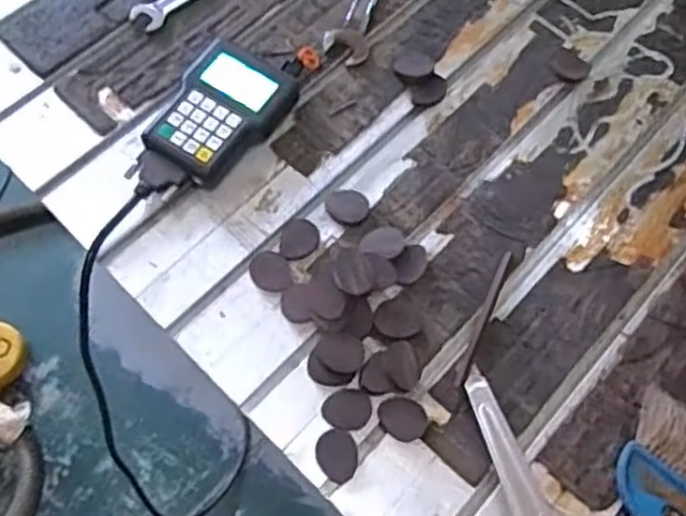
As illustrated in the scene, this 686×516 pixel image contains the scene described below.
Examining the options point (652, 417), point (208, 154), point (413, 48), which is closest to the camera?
point (652, 417)

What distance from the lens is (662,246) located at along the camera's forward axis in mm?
729

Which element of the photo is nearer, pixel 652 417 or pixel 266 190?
pixel 652 417

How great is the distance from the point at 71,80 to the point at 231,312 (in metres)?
0.319

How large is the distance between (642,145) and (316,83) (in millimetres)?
363

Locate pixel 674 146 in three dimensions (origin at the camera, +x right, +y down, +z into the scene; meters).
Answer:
(0.364, -0.122, 0.777)

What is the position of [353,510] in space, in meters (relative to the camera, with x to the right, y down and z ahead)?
(0.010, 0.216, 0.629)

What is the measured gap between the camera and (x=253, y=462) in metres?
1.351

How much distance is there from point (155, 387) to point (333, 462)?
84.9 cm

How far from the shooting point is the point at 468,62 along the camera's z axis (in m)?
0.803

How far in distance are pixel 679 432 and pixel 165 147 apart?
0.546 metres

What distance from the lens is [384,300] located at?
0.688 m

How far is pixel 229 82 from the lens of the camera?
2.411 feet

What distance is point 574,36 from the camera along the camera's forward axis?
0.825 m

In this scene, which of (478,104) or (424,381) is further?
(478,104)

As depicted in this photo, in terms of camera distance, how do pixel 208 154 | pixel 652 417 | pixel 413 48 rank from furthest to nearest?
pixel 413 48 > pixel 208 154 > pixel 652 417

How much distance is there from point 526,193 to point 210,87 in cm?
34.5

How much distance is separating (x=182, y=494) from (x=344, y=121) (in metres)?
0.856

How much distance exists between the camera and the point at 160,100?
75.2cm

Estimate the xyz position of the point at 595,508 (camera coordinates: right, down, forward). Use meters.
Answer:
(0.219, 0.216, 0.630)

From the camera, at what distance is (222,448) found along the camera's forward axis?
136.4 centimetres

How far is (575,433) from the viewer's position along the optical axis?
654 millimetres
